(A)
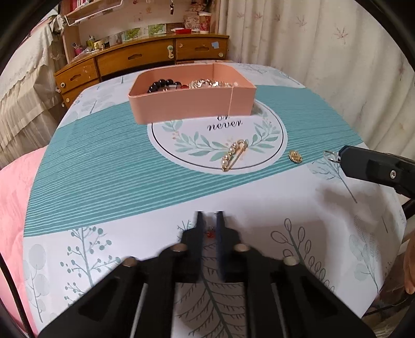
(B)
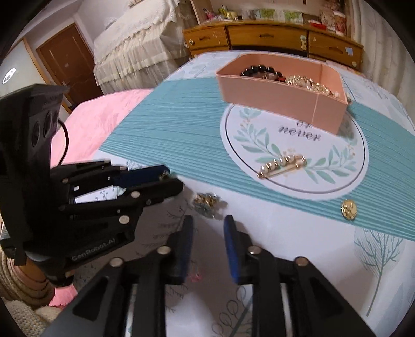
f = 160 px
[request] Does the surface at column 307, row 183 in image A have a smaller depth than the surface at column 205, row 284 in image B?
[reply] no
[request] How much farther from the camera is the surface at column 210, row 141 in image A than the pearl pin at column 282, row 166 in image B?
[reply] 4.7 centimeters
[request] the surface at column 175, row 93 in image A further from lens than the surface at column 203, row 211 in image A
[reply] yes
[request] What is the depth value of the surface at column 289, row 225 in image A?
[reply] 13.2 centimeters
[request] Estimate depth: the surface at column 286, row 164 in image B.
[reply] 14.4 centimeters
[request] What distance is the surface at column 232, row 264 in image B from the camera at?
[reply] 7.6 centimeters
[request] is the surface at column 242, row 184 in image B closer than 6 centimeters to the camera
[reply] no
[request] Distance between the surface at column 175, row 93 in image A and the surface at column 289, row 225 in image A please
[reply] 19.8 centimeters
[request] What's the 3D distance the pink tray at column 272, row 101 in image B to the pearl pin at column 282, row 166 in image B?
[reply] 8.9 centimeters
